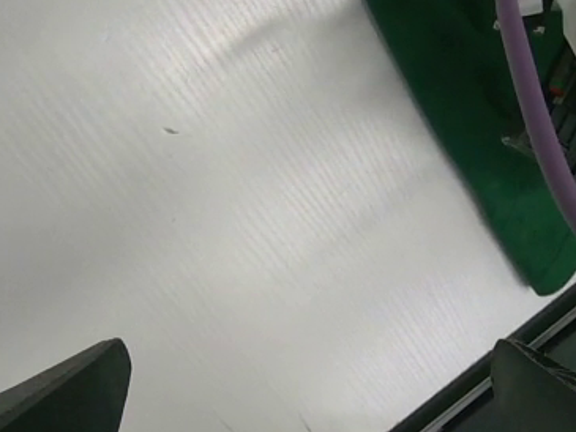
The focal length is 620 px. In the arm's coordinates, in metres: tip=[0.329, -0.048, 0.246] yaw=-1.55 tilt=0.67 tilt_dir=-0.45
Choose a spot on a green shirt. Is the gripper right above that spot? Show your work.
Green shirt: at (437, 38)
Spot straight below the gripper: (175, 202)
Error right in the picture ≈ 0.159 m
Error up in the picture ≈ 0.093 m
Picture right, in the arm's axes = (cos(yaw), sin(yaw)) = (cos(-1.55), sin(-1.55)) = (0.021, -1.000)
Picture up, in the arm's axes = (-sin(yaw), cos(yaw)) = (1.000, 0.021)
Move = error right × picture right + error up × picture up = 0.159 × (0.021, -1.000) + 0.093 × (1.000, 0.021) = (0.096, -0.157) m
Goal = tip + move = (0.329, -0.048) + (0.096, -0.157) = (0.425, -0.205) m
Length of the move = √(0.096² + (-0.157)²) = 0.184 m
Lined up (within 0.02 m)? 0.184 ≥ 0.02, so no
